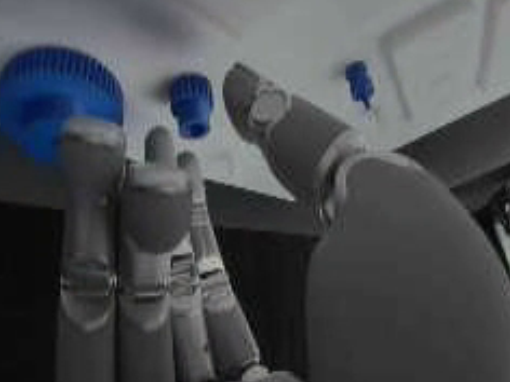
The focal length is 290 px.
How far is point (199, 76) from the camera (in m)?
0.132
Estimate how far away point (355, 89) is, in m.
0.152
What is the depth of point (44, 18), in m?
0.080
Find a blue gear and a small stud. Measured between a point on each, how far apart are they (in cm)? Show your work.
Blue gear: pixel (59, 91), depth ≈ 9.9 cm
Small stud: pixel (191, 100), depth ≈ 12.6 cm
Offset in the image plane ≈ 5.1 cm
Depth offset = 12.6 − 9.9 = 2.7 cm
Total distance = √(offset in the image plane² + depth offset²) = √(5.1² + 2.7²) = 5.8 cm
